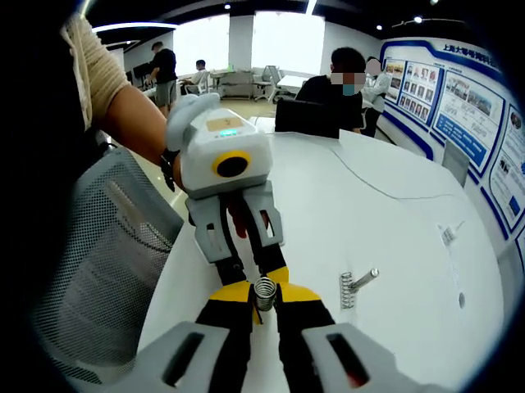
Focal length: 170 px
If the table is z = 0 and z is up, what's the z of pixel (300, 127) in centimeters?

Approx. 2.1cm.

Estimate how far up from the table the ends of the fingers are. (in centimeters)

Approx. 8.7cm.

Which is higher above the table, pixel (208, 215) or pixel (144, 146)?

Pixel (144, 146).

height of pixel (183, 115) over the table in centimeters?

Approx. 18.6cm.

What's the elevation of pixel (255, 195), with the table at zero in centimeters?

Approx. 10.8cm.

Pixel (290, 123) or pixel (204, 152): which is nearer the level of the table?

Pixel (290, 123).

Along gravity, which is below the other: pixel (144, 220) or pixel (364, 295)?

Pixel (364, 295).

